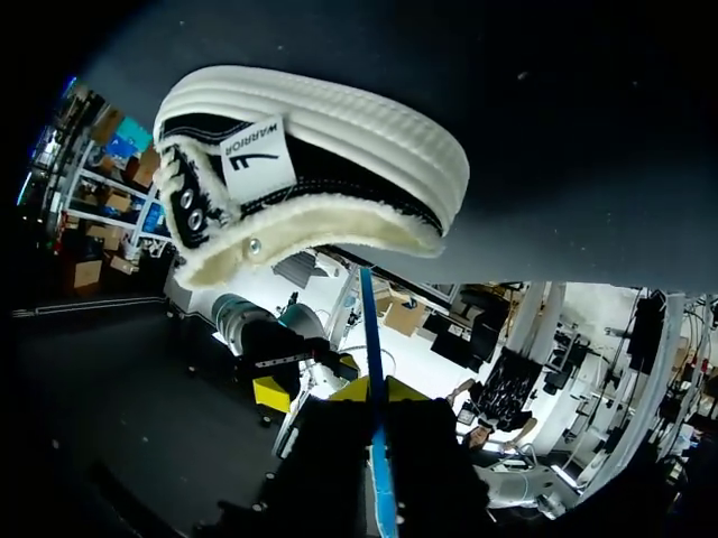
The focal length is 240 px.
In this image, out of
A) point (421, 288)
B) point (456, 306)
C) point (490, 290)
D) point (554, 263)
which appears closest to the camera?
point (554, 263)

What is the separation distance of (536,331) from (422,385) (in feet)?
7.02

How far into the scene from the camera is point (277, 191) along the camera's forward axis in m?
0.09

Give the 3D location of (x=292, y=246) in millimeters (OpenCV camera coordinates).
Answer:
(-57, -28, 155)

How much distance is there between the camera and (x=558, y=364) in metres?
2.24

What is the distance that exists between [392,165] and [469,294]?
7.832 feet

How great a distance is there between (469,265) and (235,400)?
353.5 cm

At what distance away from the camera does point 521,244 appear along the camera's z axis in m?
0.15

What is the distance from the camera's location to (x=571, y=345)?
216.5 centimetres

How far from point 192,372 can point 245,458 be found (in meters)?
1.66

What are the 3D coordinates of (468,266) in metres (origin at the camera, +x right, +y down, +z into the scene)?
(0.113, -0.024, 0.267)

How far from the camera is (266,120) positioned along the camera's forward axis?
0.253 ft

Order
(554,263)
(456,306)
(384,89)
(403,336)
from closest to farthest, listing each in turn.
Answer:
(384,89) < (554,263) < (456,306) < (403,336)

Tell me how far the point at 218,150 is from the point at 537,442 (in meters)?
4.56

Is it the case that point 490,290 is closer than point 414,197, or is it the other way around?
point 414,197

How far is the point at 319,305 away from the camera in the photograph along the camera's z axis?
10.814 ft

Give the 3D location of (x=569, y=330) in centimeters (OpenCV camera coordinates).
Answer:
(248.9, 55.8, 220.6)

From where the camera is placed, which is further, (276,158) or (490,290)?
(490,290)

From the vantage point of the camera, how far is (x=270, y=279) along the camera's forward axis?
11.205ft

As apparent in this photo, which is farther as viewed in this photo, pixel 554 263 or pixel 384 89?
pixel 554 263

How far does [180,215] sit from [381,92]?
11.8cm

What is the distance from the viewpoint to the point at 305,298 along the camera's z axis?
3338 mm

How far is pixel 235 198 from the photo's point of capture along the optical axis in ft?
0.29
